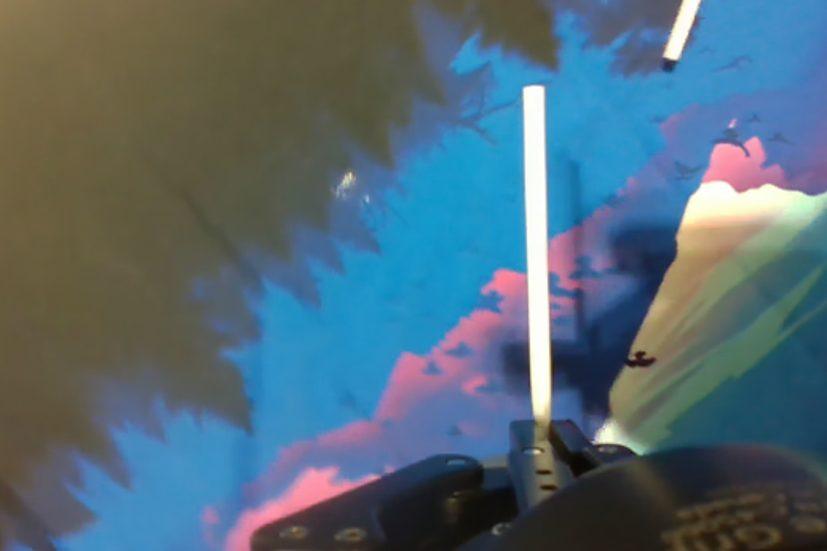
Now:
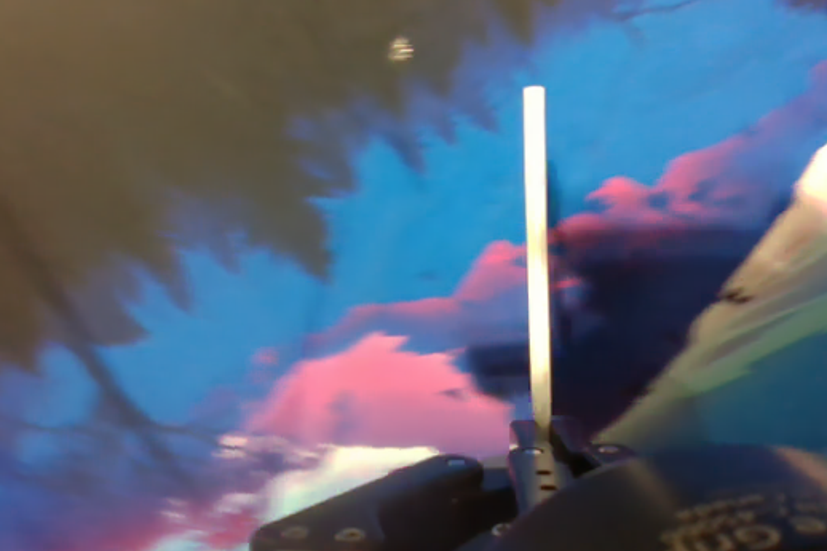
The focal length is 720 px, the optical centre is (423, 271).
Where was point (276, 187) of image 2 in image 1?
[186, 350]
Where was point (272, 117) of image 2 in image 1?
[166, 286]
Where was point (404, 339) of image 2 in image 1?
[339, 467]
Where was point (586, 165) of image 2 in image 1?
[471, 263]
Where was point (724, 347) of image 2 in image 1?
[650, 406]
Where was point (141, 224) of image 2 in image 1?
[68, 413]
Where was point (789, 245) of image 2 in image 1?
[685, 294]
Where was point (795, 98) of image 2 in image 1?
[650, 156]
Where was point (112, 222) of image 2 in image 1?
[42, 418]
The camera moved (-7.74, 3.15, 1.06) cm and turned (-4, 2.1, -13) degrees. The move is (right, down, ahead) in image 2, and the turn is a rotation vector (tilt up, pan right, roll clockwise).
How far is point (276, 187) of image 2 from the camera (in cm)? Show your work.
Match in image 1: (186, 350)
Lens distortion: small
Corrected for the turn = (186, 350) rotated by (4, -2.1, 13) degrees = (151, 242)
Shift in x = 151 − 276 = -125 px
Pixels from centre = 151 − 423 = -272 px
Depth = (focal length × move right − pixels from centre × move ahead) / shift = (720 × (-7.74) − (-272) × 1.06) / (-125) = (-5572.8 − (-288.32)) / (-125) = -5284.48 / (-125) = 42.3 cm
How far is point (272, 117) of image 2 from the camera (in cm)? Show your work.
Match in image 1: (166, 286)
Lens distortion: small
Corrected for the turn = (166, 286) rotated by (4, -2.1, 13) degrees = (144, 174)
Shift in x = 144 − 272 = -128 px
Pixels from centre = 144 − 423 = -279 px
Depth = (focal length × move right − pixels from centre × move ahead) / shift = (720 × (-7.74) − (-279) × 1.06) / (-128) = (-5572.8 − (-295.74)) / (-128) = -5277.06 / (-128) = 41.2 cm
